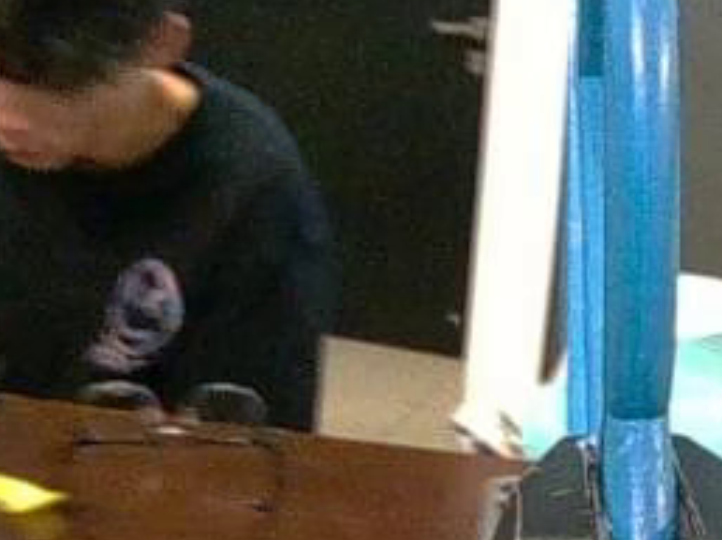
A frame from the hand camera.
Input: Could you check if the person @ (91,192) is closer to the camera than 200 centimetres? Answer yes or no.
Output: yes
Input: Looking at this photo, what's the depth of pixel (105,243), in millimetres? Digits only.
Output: 940
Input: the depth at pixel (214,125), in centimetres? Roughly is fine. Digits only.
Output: 94
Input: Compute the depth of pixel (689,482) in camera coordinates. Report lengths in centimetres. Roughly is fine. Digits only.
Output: 9
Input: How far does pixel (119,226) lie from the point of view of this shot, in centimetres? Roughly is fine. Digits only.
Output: 94
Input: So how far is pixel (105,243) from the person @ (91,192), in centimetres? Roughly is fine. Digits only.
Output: 4
